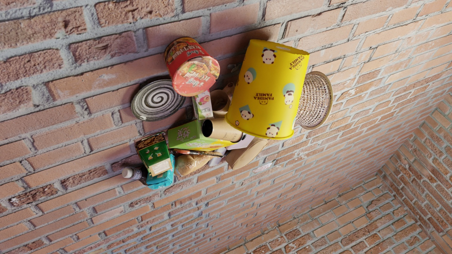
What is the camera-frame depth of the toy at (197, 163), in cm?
131.6
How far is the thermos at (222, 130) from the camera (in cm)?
108.0
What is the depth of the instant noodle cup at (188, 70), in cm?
88.6
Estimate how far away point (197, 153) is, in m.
1.202
